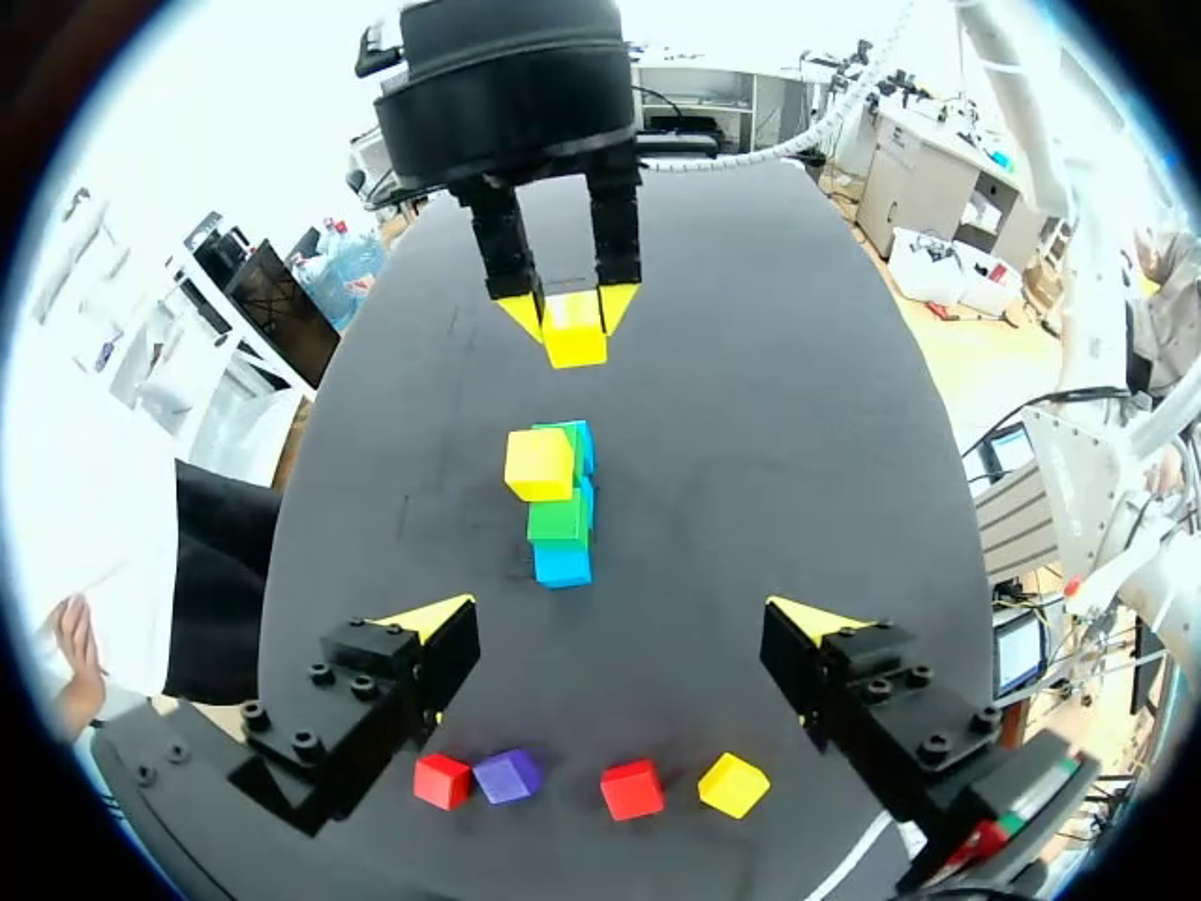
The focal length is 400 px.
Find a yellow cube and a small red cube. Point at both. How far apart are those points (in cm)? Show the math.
Yellow cube: pixel (539, 458), depth ~ 20.4 cm
Small red cube: pixel (631, 789), depth ~ 17.1 cm
Difference in the image plane ~ 20.0 cm
Depth difference = 20.4 - 17.1 = 3.3 cm
Distance = sqrt(difference in the image plane**2 + depth difference**2) = sqrt(20.0**2 + 3.3**2) = 20.3 cm
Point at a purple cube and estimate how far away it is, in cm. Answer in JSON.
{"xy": [511, 778], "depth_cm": 17.6}
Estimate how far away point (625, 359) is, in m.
0.338
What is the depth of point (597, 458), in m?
0.298
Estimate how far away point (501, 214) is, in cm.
14.0
